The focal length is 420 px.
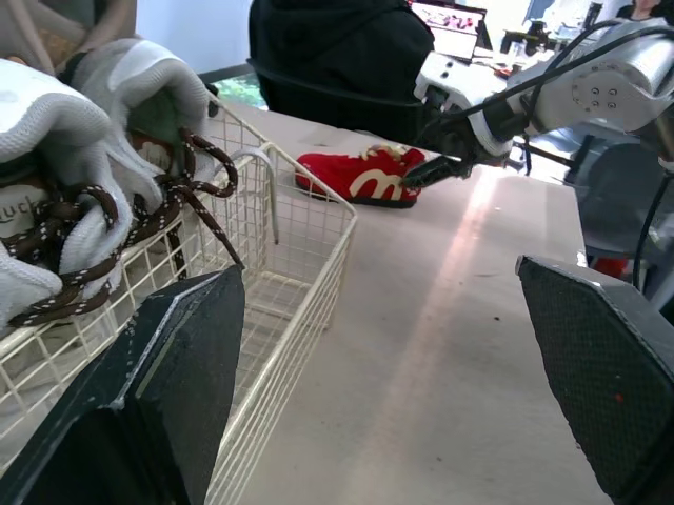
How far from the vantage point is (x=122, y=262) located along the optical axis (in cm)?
16.2

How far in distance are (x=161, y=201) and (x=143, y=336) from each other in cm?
12.8

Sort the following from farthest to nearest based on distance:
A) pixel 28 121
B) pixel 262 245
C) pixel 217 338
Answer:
pixel 262 245
pixel 28 121
pixel 217 338

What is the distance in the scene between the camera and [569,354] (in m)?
0.079

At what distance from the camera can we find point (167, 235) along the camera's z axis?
0.649 ft

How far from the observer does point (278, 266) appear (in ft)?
1.228

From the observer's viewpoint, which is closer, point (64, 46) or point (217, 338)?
point (217, 338)

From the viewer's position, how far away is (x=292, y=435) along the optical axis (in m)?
0.256

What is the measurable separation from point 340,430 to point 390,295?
14.4 cm

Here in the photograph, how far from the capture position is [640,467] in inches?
2.41

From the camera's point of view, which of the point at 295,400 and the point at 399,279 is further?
the point at 399,279

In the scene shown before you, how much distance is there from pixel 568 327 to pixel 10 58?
0.690ft

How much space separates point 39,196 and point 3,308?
42 millimetres

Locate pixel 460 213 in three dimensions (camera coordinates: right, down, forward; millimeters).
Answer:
(151, -50, 522)

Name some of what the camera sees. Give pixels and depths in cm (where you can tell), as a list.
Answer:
- red shoe [358,179]: 48.9 cm
- wire basket [300,285]

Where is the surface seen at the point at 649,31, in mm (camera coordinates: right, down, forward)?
(208, -150, 279)

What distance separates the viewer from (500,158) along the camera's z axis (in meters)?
0.393

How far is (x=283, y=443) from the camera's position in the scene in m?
0.251
